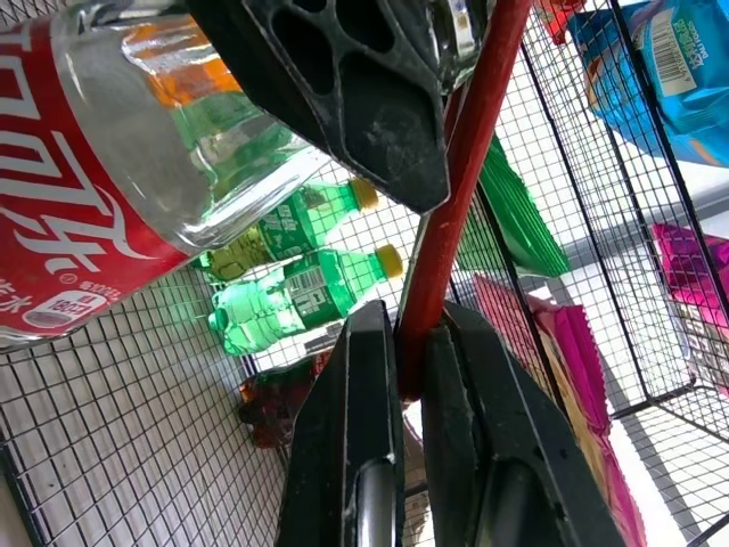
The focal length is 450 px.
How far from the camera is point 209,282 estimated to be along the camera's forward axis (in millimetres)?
371

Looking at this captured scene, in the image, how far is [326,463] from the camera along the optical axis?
0.061 metres

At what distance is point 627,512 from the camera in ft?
0.690

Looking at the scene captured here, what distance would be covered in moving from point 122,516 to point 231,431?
0.139 metres

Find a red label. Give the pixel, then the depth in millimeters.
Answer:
(46, 261), 99 millimeters

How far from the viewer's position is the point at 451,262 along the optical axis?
0.254ft

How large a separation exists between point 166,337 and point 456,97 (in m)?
0.256

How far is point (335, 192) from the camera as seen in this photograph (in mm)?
370

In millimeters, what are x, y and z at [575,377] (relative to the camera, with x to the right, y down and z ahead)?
(103, 49, 212)

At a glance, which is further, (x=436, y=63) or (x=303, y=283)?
(x=303, y=283)

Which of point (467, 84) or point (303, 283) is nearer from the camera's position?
point (467, 84)

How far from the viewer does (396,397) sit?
0.224ft

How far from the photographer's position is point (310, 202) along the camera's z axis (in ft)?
1.167

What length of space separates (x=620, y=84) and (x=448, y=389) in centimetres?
33.7

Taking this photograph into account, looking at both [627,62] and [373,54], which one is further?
[627,62]

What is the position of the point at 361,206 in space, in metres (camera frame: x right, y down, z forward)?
(0.002, -0.056, 0.374)

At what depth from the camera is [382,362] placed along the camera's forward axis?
0.074 meters

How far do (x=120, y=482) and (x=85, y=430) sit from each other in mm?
29
